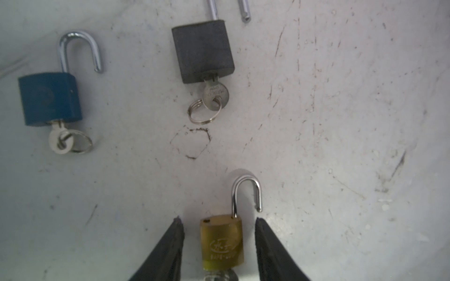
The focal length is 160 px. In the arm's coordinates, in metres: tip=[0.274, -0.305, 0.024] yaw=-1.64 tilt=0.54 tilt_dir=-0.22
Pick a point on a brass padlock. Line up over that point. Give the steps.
Brass padlock: pixel (221, 228)
Spot straight below the gripper: (219, 229)
Gap right in the picture: about 0.001 m
Gap up in the picture: about 0.003 m
Picture right, in the arm's axes = (cos(yaw), sin(yaw)) = (cos(-1.64), sin(-1.64)) = (-0.069, -0.998)
Picture up, in the arm's axes = (-sin(yaw), cos(yaw)) = (0.998, -0.069)
Move = gap right * picture right + gap up * picture up = 0.001 * (-0.069, -0.998) + 0.003 * (0.998, -0.069) = (0.003, -0.001) m
New position = tip + move = (0.274, -0.305) + (0.003, -0.001) = (0.277, -0.306) m
Distance to move = sqrt(0.003^2 + (-0.001)^2) = 0.003 m
Lined up before moving (within 0.02 m)? 0.003 < 0.02, so yes
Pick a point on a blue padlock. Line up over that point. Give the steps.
Blue padlock: pixel (49, 91)
Spot straight below the gripper: (219, 229)
Gap right in the picture: about -0.091 m
Gap up in the picture: about 0.075 m
Picture right, in the arm's axes = (cos(yaw), sin(yaw)) = (cos(-1.64), sin(-1.64)) = (-0.069, -0.998)
Picture up, in the arm's axes = (-sin(yaw), cos(yaw)) = (0.998, -0.069)
Move = gap right * picture right + gap up * picture up = -0.091 * (-0.069, -0.998) + 0.075 * (0.998, -0.069) = (0.081, 0.086) m
New position = tip + move = (0.274, -0.305) + (0.081, 0.086) = (0.355, -0.219) m
Distance to move = sqrt(0.081^2 + 0.086^2) = 0.118 m
Lined up before moving (within 0.02 m)? 0.118 >= 0.02, so no
